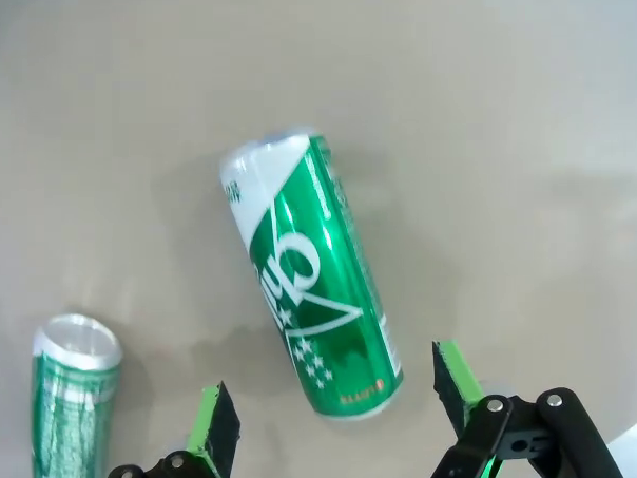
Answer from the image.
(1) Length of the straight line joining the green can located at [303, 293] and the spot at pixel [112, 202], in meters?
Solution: The estimated distance from the spot at pixel [112, 202] to the green can located at [303, 293] is 0.114 metres.
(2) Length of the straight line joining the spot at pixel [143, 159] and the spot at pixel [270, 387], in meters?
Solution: The estimated distance from the spot at pixel [270, 387] to the spot at pixel [143, 159] is 0.146 metres.
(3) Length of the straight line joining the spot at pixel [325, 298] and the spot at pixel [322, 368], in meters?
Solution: The estimated distance from the spot at pixel [322, 368] to the spot at pixel [325, 298] is 0.034 metres.
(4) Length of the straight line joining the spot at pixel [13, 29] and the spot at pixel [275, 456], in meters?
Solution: The estimated distance from the spot at pixel [275, 456] to the spot at pixel [13, 29] is 0.321 metres.
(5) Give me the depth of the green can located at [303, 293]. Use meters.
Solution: Relative to the camera, the green can located at [303, 293] sits at a depth of 0.157 metres.
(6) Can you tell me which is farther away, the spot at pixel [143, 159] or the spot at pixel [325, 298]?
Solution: Ranking the spot at pixel [143, 159] and the spot at pixel [325, 298] by depth, the farther comes out as the spot at pixel [143, 159].
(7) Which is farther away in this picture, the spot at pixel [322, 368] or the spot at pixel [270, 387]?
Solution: Of the spot at pixel [322, 368] and the spot at pixel [270, 387], the more distant from the viewpoint is the spot at pixel [270, 387].
